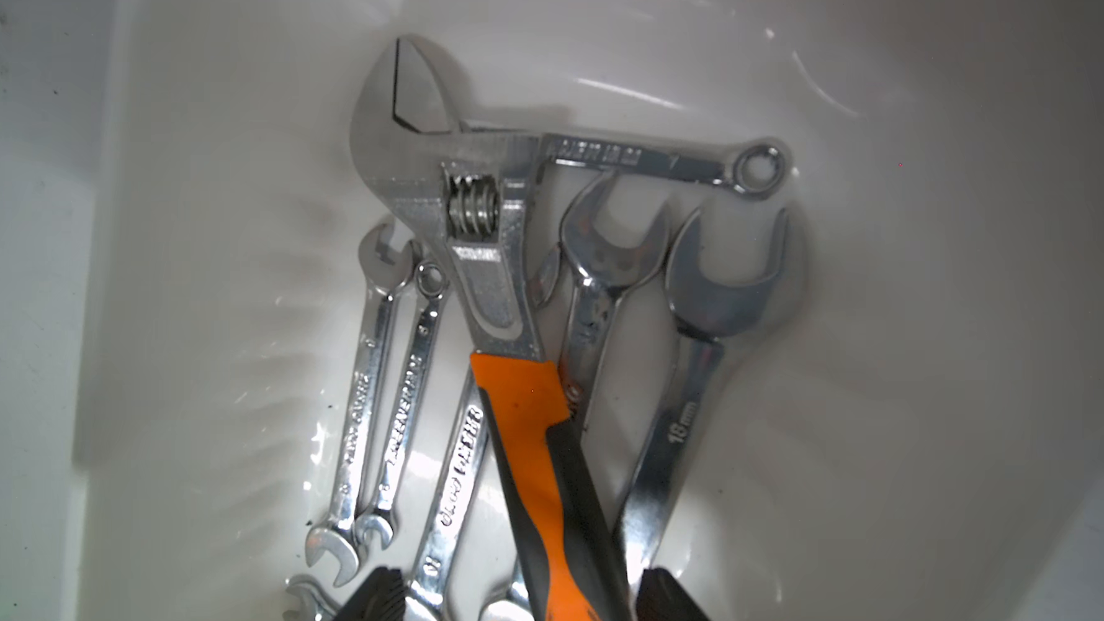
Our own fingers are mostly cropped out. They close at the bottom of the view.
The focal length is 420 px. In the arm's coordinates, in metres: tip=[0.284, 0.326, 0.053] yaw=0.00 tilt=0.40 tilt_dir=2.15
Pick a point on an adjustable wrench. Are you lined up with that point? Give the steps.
Adjustable wrench: pixel (480, 254)
Going straight down, the gripper lands at: (518, 566)
Offset right in the picture ≈ -0.014 m
Offset up in the picture ≈ 0.072 m
Picture right, in the arm's axes = (cos(yaw), sin(yaw)) = (cos(0.00), sin(0.00)) = (1.000, 0.000)
Picture up, in the arm's axes = (-sin(yaw), cos(yaw)) = (0.000, 1.000)
Move = offset right × picture right + offset up × picture up = -0.014 × (1.000, 0.000) + 0.072 × (0.000, 1.000) = (-0.014, 0.072) m
New position = tip + move = (0.284, 0.326) + (-0.014, 0.072) = (0.270, 0.398) m
Length of the move = √((-0.014)² + 0.072²) = 0.073 m
Lined up (within 0.02 m)? 0.073 ≥ 0.02, so no
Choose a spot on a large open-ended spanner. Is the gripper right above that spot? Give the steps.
Large open-ended spanner: pixel (683, 428)
Going straight down, the gripper lands at: (518, 566)
Offset right in the picture ≈ 0.042 m
Offset up in the picture ≈ 0.027 m
Picture right, in the arm's axes = (cos(yaw), sin(yaw)) = (cos(0.00), sin(0.00)) = (1.000, 0.000)
Picture up, in the arm's axes = (-sin(yaw), cos(yaw)) = (0.000, 1.000)
Move = offset right × picture right + offset up × picture up = 0.042 × (1.000, 0.000) + 0.027 × (0.000, 1.000) = (0.042, 0.027) m
New position = tip + move = (0.284, 0.326) + (0.042, 0.027) = (0.326, 0.353) m
Length of the move = √(0.042² + 0.027²) = 0.050 m
Lined up (within 0.02 m)? 0.050 ≥ 0.02, so no
